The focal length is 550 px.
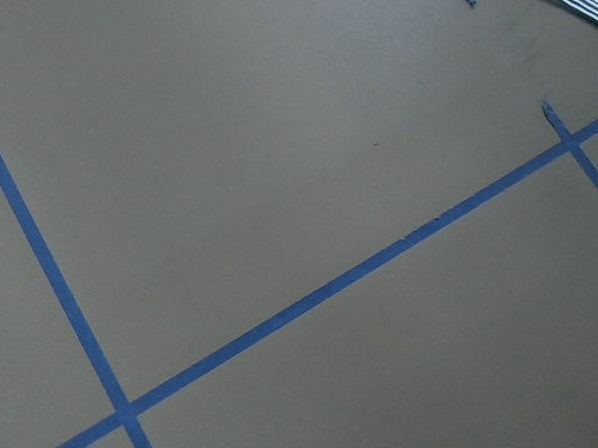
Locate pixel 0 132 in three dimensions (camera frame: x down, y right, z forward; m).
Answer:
(-0.070, -0.227, 0.429)

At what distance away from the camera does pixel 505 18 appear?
0.473 m

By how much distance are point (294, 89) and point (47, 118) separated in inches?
7.59

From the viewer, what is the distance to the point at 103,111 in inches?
17.17

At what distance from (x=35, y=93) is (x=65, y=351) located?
20.1cm

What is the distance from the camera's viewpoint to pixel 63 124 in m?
0.432

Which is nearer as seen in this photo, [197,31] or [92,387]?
[92,387]

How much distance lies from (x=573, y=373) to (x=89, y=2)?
483 millimetres

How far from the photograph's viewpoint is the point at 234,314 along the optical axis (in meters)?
0.405

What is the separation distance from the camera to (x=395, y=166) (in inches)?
17.16

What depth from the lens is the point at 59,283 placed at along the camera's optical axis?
0.405m

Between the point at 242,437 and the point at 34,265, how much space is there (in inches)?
7.62

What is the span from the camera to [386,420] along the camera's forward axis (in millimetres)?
392

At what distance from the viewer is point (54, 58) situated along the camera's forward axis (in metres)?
0.445

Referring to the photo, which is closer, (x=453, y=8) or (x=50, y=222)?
(x=50, y=222)

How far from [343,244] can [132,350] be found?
170mm

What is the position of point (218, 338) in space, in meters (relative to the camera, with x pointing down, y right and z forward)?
(0.083, -0.058, 0.400)

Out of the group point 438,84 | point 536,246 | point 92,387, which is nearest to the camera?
point 92,387

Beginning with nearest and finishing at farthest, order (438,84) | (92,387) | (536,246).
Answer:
(92,387) → (536,246) → (438,84)

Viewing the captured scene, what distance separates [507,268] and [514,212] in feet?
0.151

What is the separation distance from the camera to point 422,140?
44.2 centimetres

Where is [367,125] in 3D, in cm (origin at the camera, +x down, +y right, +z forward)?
(-8.0, 5.6, 44.3)

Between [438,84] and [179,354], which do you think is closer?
[179,354]
